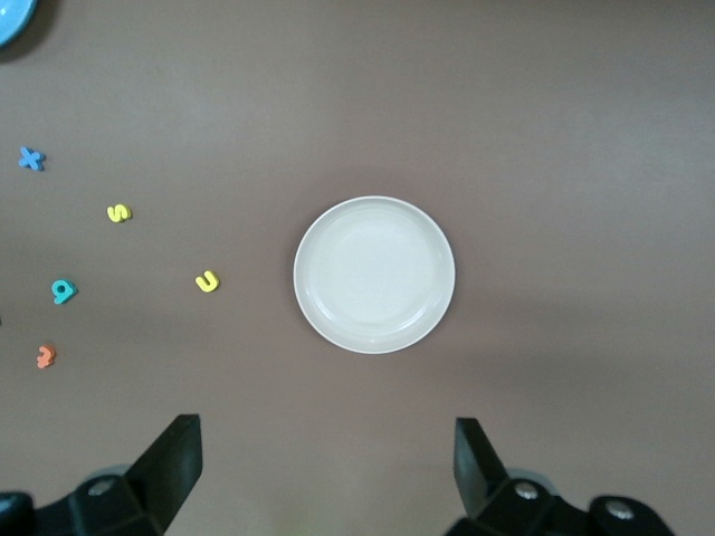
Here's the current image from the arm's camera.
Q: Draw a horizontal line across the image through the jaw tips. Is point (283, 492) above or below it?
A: below
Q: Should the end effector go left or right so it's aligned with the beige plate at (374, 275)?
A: right
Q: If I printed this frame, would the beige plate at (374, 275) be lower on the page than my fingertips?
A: no
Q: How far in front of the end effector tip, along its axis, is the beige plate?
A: 0.392 m
